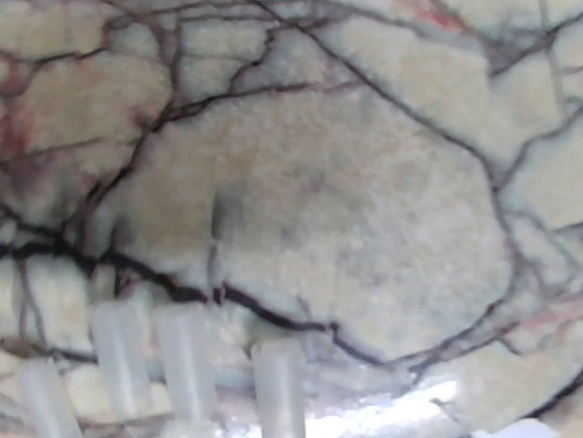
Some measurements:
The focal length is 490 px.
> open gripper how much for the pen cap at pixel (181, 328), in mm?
Approximately 15 millimetres
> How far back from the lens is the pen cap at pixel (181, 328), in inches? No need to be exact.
Approximately 6 inches
